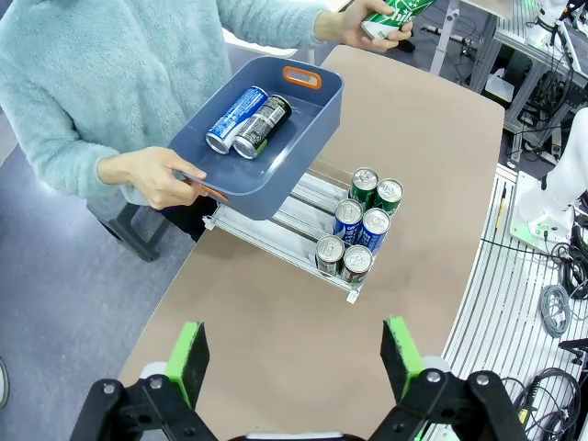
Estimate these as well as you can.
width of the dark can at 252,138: 2 in
